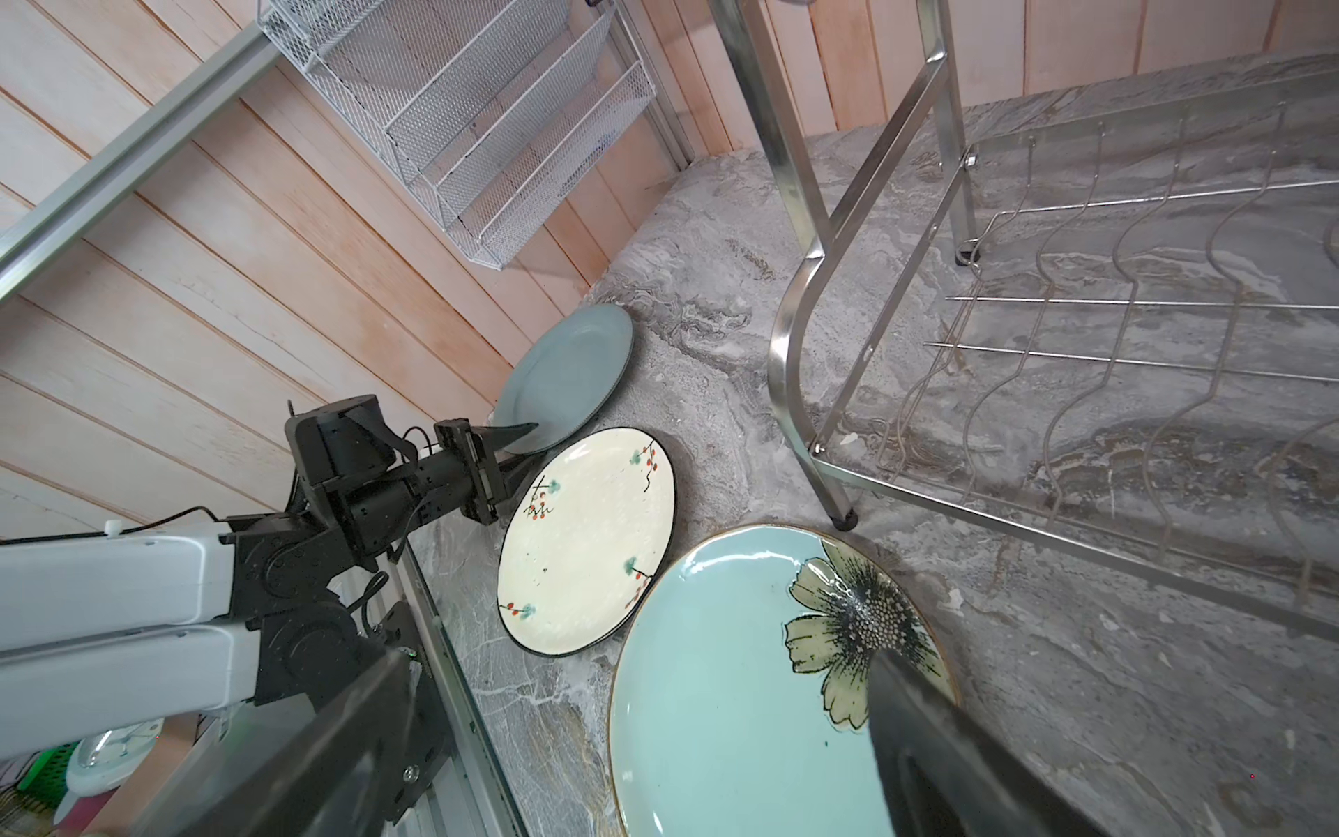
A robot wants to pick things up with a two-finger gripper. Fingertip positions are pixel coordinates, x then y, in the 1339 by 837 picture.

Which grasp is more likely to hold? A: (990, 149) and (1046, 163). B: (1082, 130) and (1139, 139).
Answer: A

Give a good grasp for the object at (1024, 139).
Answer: [[958, 190], [1080, 124]]

